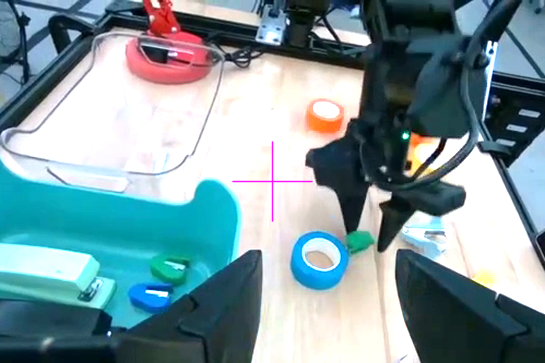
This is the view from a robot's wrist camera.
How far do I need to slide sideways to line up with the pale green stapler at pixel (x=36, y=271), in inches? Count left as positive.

8.9

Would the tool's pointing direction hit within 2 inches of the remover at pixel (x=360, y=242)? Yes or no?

No.

